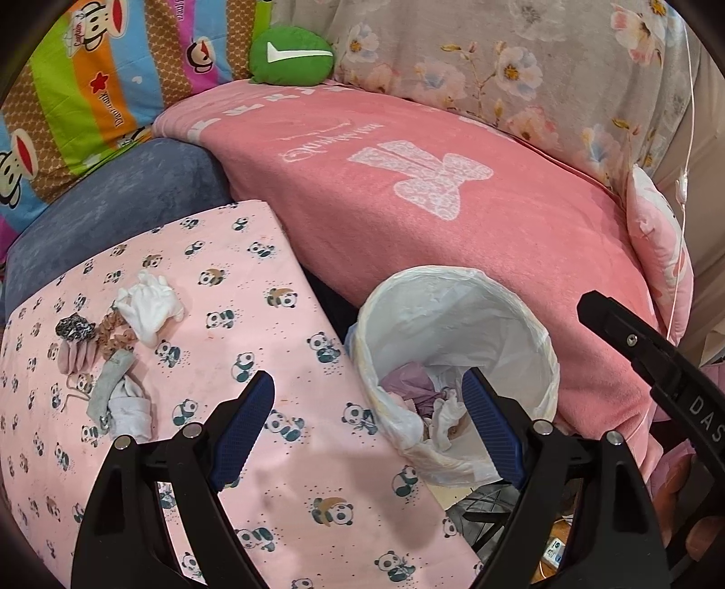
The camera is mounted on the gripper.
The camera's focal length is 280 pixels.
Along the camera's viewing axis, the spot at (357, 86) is 888 millimetres out.
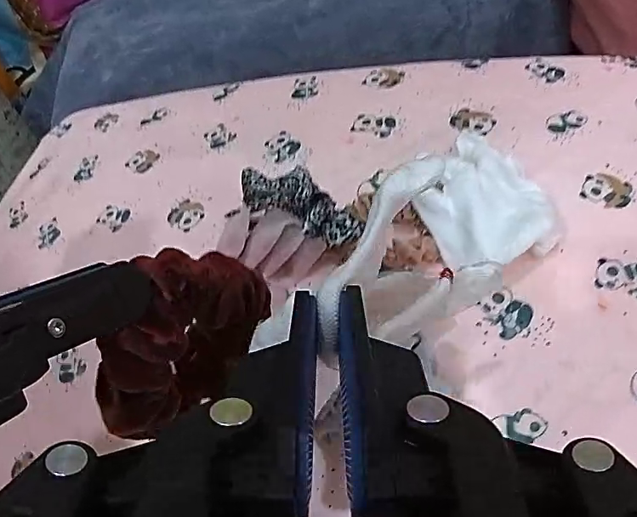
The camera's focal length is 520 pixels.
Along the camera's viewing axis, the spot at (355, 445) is 80 millimetres out.
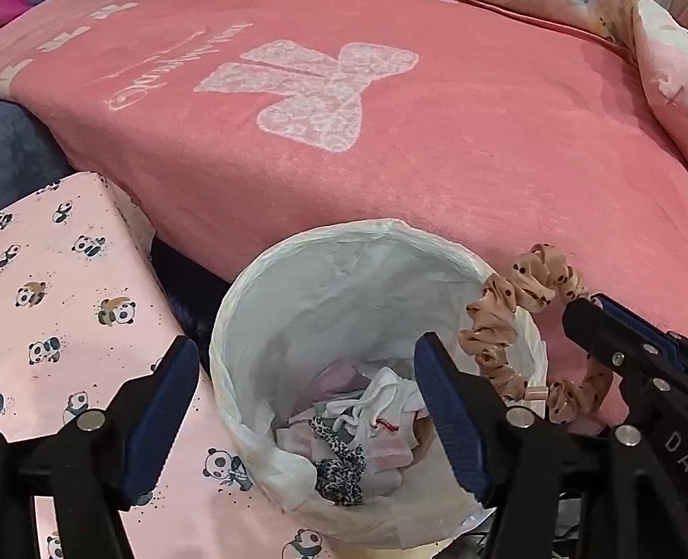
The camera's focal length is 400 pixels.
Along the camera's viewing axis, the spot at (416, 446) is 419 millimetres out.
